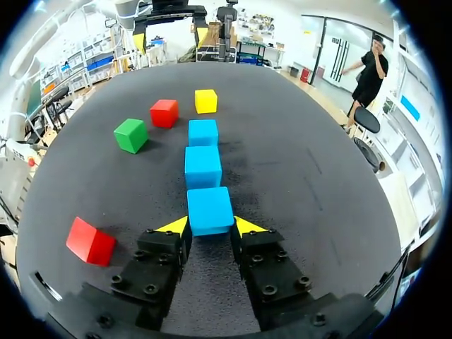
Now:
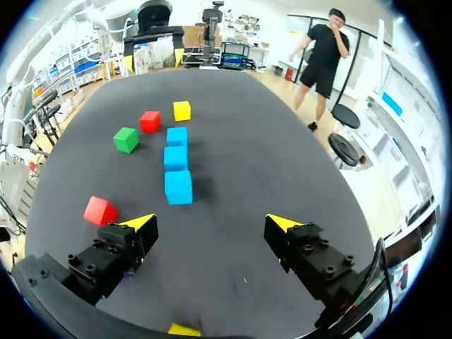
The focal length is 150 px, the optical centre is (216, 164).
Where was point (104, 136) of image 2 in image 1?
[108, 131]
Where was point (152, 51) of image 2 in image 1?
[166, 50]
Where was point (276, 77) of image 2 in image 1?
[292, 78]
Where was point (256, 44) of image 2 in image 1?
[271, 44]
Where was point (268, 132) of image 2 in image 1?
[309, 132]
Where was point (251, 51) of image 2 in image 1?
[267, 52]
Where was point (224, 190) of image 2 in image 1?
[269, 209]
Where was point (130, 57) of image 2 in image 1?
[141, 35]
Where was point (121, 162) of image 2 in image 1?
[124, 164]
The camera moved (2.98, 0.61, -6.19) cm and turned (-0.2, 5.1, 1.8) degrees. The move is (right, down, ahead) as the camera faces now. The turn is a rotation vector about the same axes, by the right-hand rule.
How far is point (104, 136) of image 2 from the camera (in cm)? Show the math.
In image 1: (108, 131)
Lens distortion: too large to triangulate
Depth ≈ 23.9 cm
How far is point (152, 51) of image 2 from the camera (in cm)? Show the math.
In image 1: (166, 50)
Lens distortion: too large to triangulate
Depth ≈ 258.1 cm
